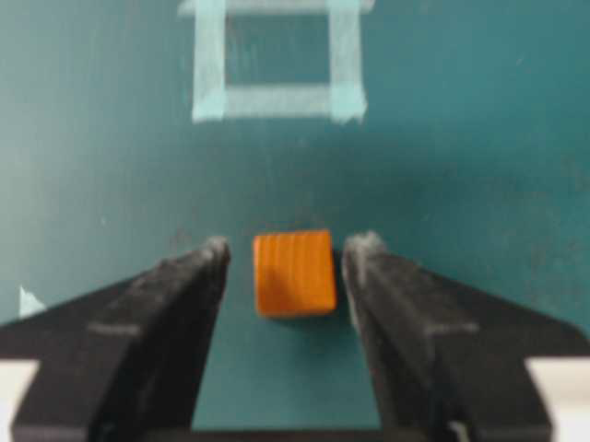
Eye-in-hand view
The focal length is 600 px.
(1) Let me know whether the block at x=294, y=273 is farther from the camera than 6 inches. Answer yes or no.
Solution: Yes.
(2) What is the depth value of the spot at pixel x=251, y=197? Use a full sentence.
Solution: The camera depth at the spot at pixel x=251, y=197 is 8.5 inches.
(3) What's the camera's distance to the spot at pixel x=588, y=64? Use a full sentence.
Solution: The camera's distance to the spot at pixel x=588, y=64 comes out to 9.1 inches.
